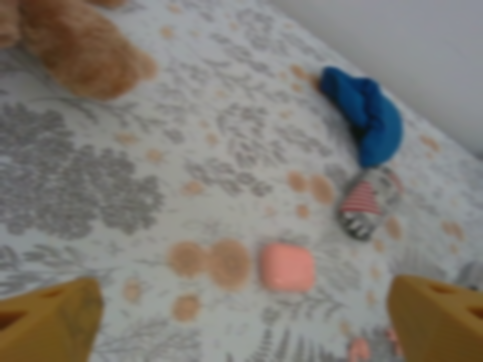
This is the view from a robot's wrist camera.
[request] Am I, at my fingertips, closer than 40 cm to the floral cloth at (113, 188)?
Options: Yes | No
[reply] Yes
